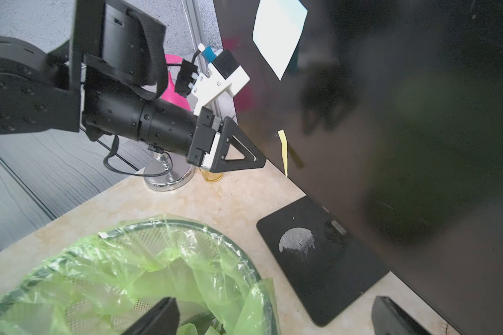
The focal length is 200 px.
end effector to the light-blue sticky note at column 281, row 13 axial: 0.220 meters.
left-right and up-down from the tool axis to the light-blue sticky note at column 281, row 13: 0.002 meters to the right, 0.146 meters up.
